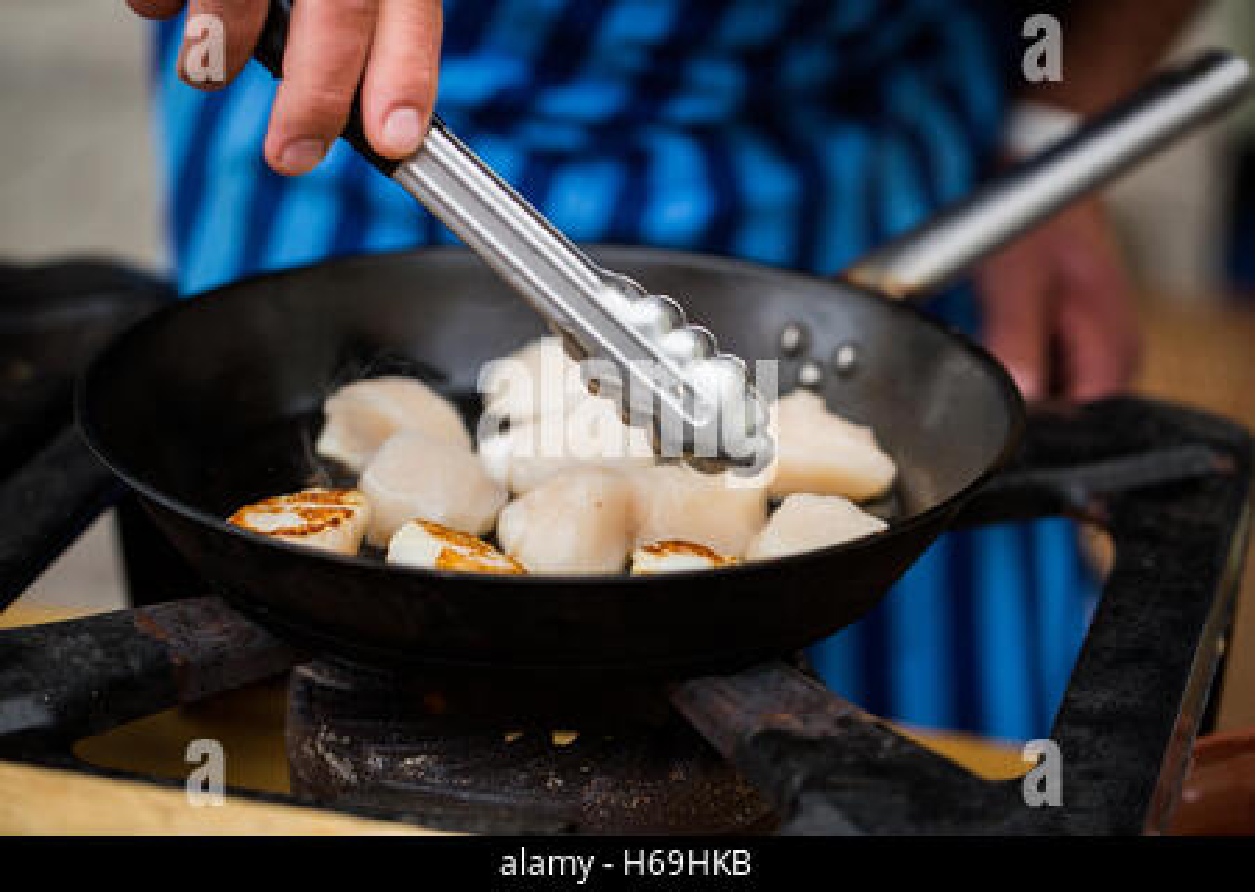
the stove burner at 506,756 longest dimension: 14.1 cm
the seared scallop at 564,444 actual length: 5.3 cm
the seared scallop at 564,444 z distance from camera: 65.7 cm
